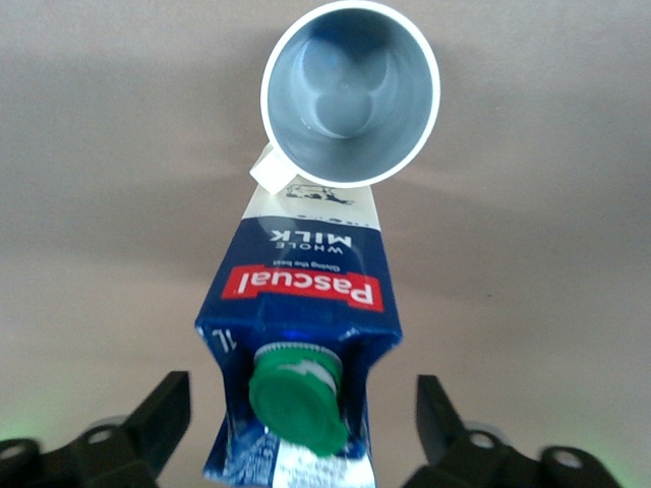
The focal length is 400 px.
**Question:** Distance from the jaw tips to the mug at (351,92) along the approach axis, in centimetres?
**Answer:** about 11.4 cm

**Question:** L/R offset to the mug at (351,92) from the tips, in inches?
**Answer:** right 1.0 in

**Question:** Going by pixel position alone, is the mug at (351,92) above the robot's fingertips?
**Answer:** yes

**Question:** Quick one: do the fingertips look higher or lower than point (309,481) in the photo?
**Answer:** higher

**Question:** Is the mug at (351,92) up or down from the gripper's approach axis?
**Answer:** up

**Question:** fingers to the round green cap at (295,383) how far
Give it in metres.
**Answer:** about 0.049 m

